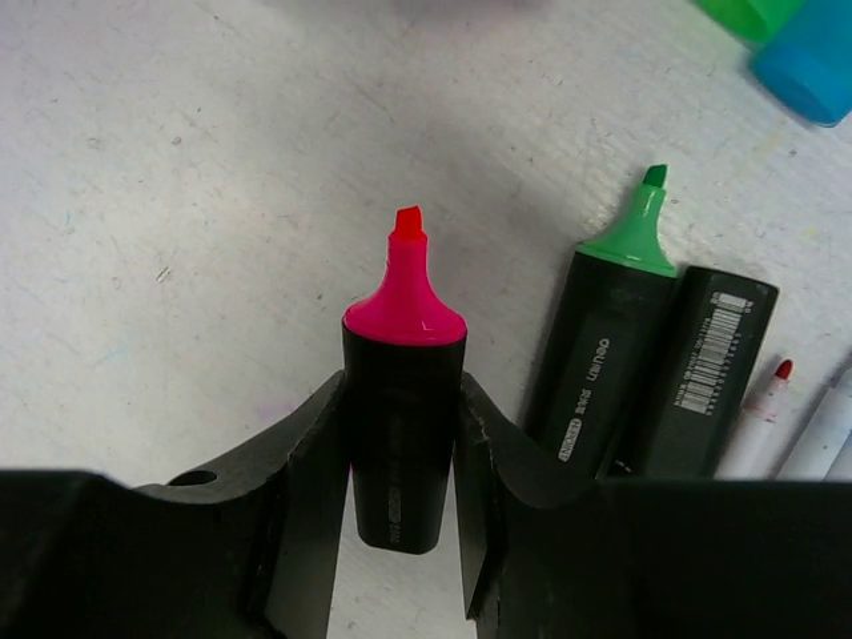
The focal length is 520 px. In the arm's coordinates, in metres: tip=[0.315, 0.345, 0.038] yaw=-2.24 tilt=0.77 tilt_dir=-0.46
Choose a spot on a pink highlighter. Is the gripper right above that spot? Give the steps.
Pink highlighter: at (404, 336)
Spot straight below the gripper: (404, 385)
Gap right in the picture ~ 0.007 m
Gap up in the picture ~ 0.019 m
Picture right, in the arm's axes = (cos(yaw), sin(yaw)) = (cos(-2.24), sin(-2.24)) = (-0.620, -0.784)
Picture up, in the arm's axes = (-sin(yaw), cos(yaw)) = (0.784, -0.620)
Move = gap right * picture right + gap up * picture up = 0.007 * (-0.620, -0.784) + 0.019 * (0.784, -0.620) = (0.011, -0.017) m
Target = tip + move = (0.315, 0.345) + (0.011, -0.017) = (0.326, 0.328) m
Length of the move = sqrt(0.011**2 + (-0.017)**2) = 0.02025 m
Lined up (within 0.02 m)? 0.02025 >= 0.02, so no
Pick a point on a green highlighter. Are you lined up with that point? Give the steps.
Green highlighter: at (619, 285)
Spot straight below the gripper: (404, 385)
Gap right in the picture ~ 0.057 m
Gap up in the picture ~ 0.030 m
Picture right, in the arm's axes = (cos(yaw), sin(yaw)) = (cos(-2.24), sin(-2.24)) = (-0.620, -0.784)
Picture up, in the arm's axes = (-sin(yaw), cos(yaw)) = (0.784, -0.620)
Move = gap right * picture right + gap up * picture up = 0.057 * (-0.620, -0.784) + 0.030 * (0.784, -0.620) = (-0.012, -0.063) m
Target = tip + move = (0.315, 0.345) + (-0.012, -0.063) = (0.303, 0.282) m
Length of the move = sqrt((-0.012)**2 + (-0.063)**2) = 0.064 m
Lined up (within 0.02 m)? 0.064 >= 0.02, so no
